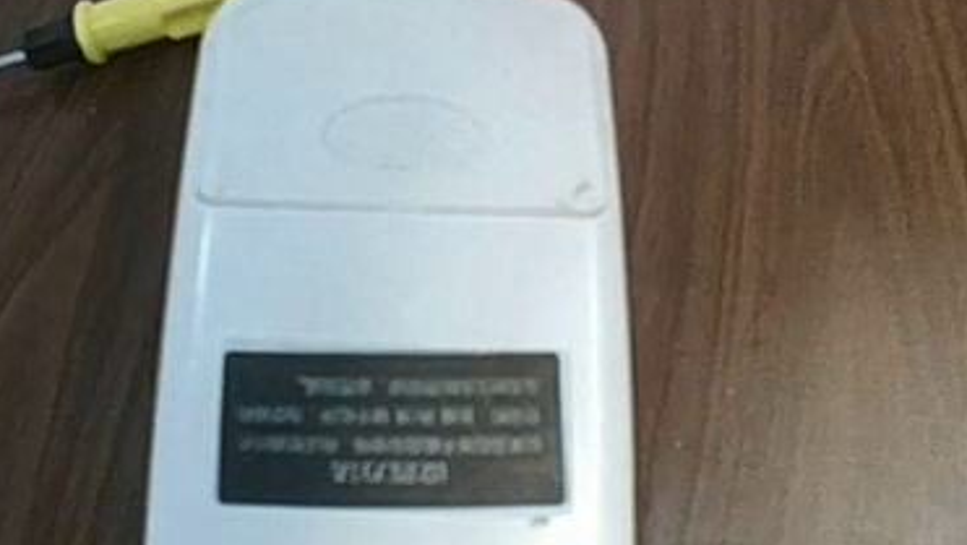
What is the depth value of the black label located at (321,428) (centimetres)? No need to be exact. Depth: 9 centimetres.
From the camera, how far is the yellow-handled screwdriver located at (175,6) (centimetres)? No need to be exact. Its depth is about 24 centimetres.
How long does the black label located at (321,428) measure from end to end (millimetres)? Somewhere around 36 millimetres.
